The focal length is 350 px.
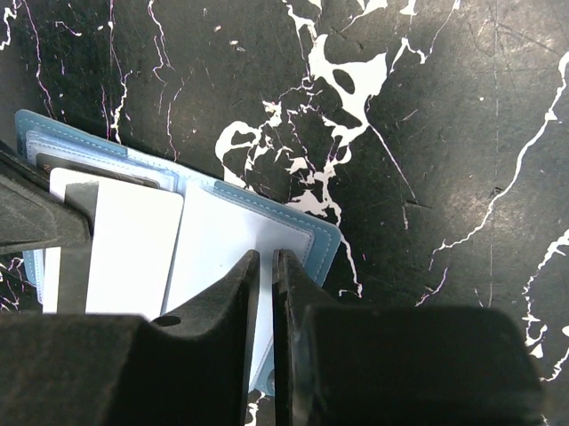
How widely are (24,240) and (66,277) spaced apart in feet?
0.09

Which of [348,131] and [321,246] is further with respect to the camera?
[321,246]

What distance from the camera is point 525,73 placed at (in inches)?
4.09

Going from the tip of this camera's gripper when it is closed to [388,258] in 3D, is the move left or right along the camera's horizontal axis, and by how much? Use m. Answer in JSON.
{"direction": "right", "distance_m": 0.050}

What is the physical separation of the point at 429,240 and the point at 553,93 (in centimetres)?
6.0

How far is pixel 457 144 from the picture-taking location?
0.385 ft

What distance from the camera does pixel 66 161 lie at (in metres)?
0.15

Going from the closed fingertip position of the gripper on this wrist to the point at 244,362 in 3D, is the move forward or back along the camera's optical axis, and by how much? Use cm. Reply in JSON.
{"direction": "back", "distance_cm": 5.2}

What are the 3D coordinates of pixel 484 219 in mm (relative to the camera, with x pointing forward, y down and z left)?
(124, 1, -71)

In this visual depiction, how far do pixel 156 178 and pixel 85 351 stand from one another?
13.2 centimetres

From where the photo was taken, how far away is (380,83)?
0.12m

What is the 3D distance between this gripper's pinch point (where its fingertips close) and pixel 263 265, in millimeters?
10

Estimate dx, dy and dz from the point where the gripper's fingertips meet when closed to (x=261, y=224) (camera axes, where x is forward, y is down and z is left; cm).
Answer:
(0.1, -1.3, 0.2)

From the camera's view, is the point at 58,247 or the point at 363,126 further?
the point at 58,247

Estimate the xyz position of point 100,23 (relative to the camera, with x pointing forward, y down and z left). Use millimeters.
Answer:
(140, -78, 75)

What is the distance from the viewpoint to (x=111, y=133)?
15.9 centimetres

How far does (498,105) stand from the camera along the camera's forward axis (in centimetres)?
10.9

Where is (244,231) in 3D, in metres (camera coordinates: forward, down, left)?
(0.154, 0.006, 0.018)

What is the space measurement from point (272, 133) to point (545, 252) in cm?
10.7

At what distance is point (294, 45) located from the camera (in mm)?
121

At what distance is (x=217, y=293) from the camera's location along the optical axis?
96mm

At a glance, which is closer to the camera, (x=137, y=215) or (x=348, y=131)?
(x=348, y=131)

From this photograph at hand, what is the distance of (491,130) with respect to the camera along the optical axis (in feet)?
0.37

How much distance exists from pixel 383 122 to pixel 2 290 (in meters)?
0.27

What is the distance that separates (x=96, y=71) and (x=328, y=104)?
10.2cm
